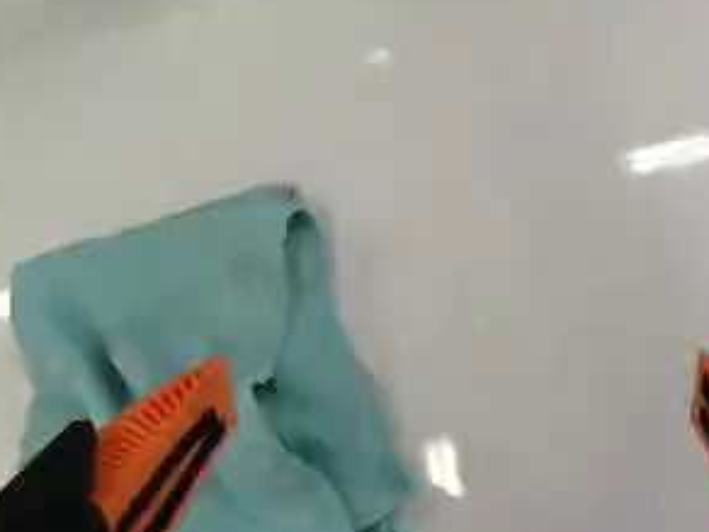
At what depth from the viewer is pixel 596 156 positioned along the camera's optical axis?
309 millimetres

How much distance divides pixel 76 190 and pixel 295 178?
0.466ft

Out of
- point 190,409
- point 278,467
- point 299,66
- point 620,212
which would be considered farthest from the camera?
point 299,66

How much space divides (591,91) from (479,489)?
230 mm

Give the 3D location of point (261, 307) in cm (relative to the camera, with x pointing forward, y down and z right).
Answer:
(30.9, 2.0, -4.6)

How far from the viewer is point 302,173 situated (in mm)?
356

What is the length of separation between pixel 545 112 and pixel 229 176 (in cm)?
19.5

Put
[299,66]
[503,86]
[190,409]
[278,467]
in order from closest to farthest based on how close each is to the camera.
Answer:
[190,409]
[278,467]
[503,86]
[299,66]

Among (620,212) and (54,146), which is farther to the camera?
(54,146)

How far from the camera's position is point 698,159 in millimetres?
292

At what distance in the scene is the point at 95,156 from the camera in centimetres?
40.0

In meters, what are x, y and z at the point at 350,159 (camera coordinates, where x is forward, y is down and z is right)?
(0.351, -0.065, -0.001)

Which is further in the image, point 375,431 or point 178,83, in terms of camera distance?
point 178,83

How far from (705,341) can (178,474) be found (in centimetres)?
24.2

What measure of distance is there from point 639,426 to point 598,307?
6.1 centimetres

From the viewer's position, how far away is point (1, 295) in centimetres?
38.4

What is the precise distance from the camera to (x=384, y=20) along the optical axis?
1.233 ft

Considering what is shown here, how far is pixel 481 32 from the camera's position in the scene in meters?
0.353

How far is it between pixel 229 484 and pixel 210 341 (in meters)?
0.070

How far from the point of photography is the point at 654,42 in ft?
1.047

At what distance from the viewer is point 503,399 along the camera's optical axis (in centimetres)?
28.5

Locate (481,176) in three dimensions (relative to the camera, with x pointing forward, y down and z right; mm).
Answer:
(324, -52, 73)

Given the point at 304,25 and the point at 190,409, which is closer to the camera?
the point at 190,409
